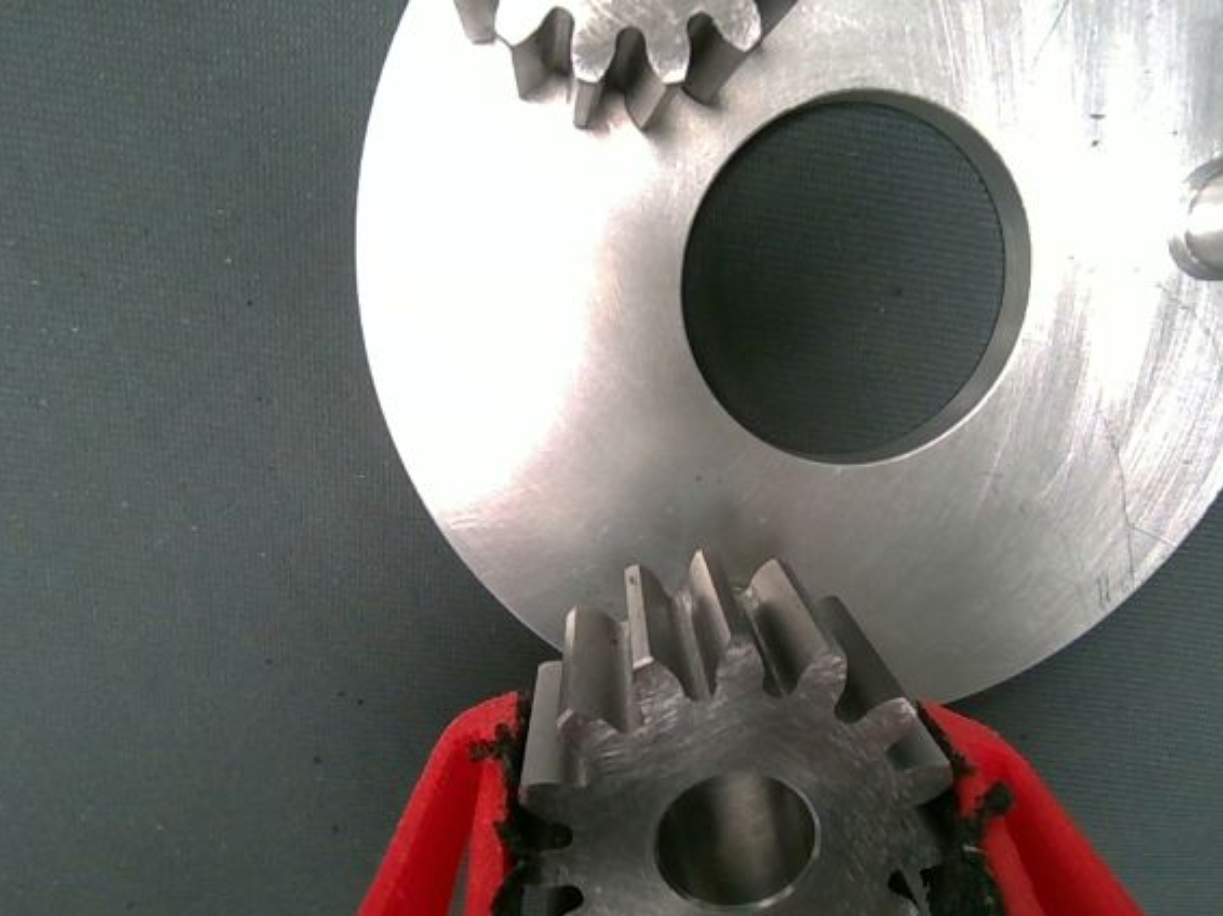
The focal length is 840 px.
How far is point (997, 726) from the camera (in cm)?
14.5
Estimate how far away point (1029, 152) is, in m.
0.113
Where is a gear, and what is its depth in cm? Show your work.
Location: (737, 768)
Edge pixels: (526, 762), (919, 809)
Span in the image = sqrt((919 - 526)^2 + (809 - 762)^2) = 396 px
Actual span: about 3.8 cm
Depth = focal length * actual span / span in the image = 840 * 3.8 / 396 = 8.1 cm
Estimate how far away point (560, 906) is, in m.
0.084
